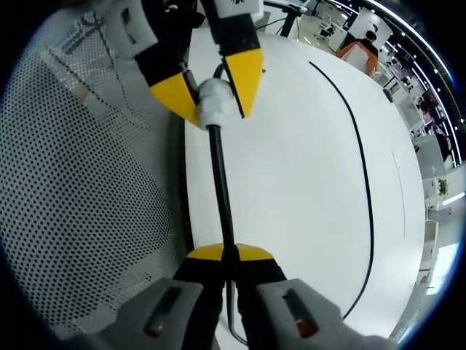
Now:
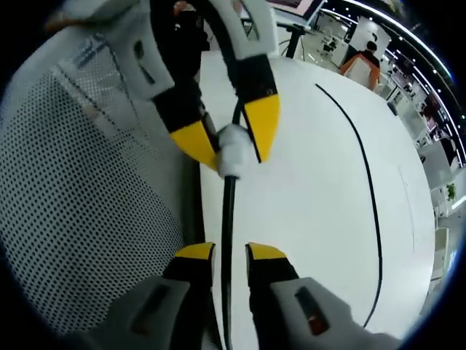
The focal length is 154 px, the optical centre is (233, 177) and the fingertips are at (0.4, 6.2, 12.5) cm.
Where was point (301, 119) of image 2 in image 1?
[292, 93]
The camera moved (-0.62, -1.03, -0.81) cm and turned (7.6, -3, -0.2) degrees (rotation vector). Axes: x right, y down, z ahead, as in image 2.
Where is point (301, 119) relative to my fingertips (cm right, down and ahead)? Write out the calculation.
Match in image 1: (292, 93)
Lens distortion: too large to triangulate
Estimated depth ≈ 25.8 cm
Right of the camera ≈ 12.8 cm
Down from the camera ≈ -10.8 cm
Offset = (right, down, depth) − fingertips = (12.8, -10.8, 25.8) − (0.4, 6.2, 12.5) = (12.4, -17.0, 13.3) cm
Is that point where the fingertips would close? no
